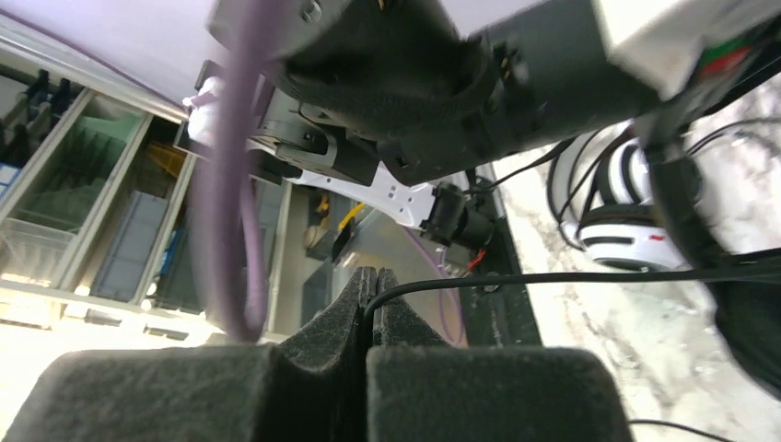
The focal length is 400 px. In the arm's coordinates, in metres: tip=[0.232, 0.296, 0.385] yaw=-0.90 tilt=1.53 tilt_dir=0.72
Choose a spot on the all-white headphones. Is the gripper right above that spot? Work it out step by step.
All-white headphones: at (616, 232)
Going straight down, the gripper lands at: (750, 402)
Error right in the image ≈ -0.012 m
Error up in the image ≈ 0.138 m
Image right, in the arm's axes = (cos(yaw), sin(yaw)) = (cos(-0.90), sin(-0.90)) = (0.622, -0.783)
Image up, in the arm's axes = (-sin(yaw), cos(yaw)) = (0.783, 0.622)
Move = error right · image right + error up · image up = -0.012 · (0.622, -0.783) + 0.138 · (0.783, 0.622) = (0.101, 0.095) m
New position = tip + move = (0.232, 0.296) + (0.101, 0.095) = (0.333, 0.391) m
Distance to move = √(0.101² + 0.095²) = 0.139 m
Lined up (within 0.02 m)? 0.139 ≥ 0.02, so no
